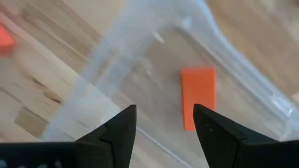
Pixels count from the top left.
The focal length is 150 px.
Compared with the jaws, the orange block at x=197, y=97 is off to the right.
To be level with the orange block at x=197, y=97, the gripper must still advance 1.7 in.
